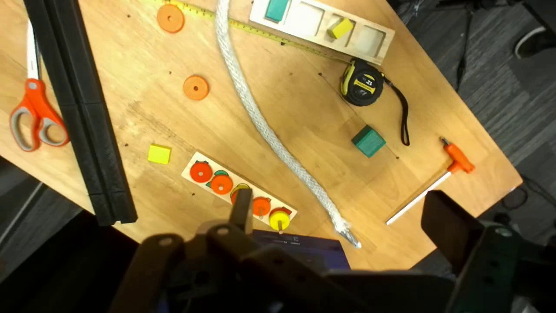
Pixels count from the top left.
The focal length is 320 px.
(1) quick check: the tape measure at pixel (363, 82) or the narrow wooden board at pixel (276, 204) closer to cam?
Solution: The tape measure.
(2) The spot at (17, 101) vs the spot at (194, 232): is the first one farther from the camera? Answer yes or no.
Solution: No.
(3) Distance of the spot at (363, 284) from the lens?
Solution: 9.1 cm.
(4) How far is the tape measure at pixel (363, 82) away from the narrow wooden board at pixel (276, 204)?
Solution: 26.0 cm.
(5) Camera-to-spot at (371, 118) range?
Solution: 53.7 cm.
(6) Please report the distance between the lens and the spot at (23, 76).
Solution: 47.3 cm.
(7) Q: distance between the spot at (371, 118) and the spot at (23, 76)?
Solution: 54.1 cm.
